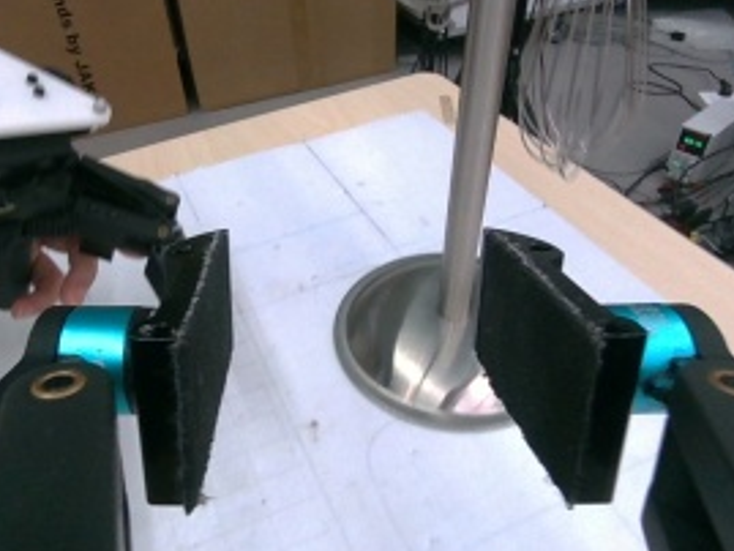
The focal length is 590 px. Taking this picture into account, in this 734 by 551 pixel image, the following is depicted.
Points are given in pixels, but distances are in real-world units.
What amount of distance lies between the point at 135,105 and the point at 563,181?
1.65 meters

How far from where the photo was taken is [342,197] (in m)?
0.50

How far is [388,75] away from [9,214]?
6.604 feet

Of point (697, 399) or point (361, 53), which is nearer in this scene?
point (697, 399)

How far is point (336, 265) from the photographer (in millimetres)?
438

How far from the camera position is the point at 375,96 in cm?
67.3

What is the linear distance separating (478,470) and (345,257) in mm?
186

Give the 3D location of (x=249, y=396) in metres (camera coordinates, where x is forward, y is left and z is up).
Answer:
(0.353, 0.071, -0.073)

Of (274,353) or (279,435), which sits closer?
(279,435)

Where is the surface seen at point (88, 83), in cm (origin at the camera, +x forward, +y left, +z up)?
(172.0, 85.9, 59.5)

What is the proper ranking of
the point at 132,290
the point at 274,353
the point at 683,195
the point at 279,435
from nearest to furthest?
the point at 279,435, the point at 274,353, the point at 132,290, the point at 683,195

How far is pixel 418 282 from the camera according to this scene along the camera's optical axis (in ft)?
1.36

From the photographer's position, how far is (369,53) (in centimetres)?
206.0

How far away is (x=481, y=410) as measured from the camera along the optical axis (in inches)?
13.47

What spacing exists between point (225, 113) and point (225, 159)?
1.43m

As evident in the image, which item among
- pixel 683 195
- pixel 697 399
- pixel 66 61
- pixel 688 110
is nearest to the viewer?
pixel 697 399

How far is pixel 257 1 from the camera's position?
1780 millimetres

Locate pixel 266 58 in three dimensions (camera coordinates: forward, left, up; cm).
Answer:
(190.5, 33.4, 71.6)

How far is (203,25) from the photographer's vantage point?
1.75 m

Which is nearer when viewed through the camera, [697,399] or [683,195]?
[697,399]

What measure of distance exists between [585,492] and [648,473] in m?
0.27

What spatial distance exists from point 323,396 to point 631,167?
1531 millimetres

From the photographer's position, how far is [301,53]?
194.9cm
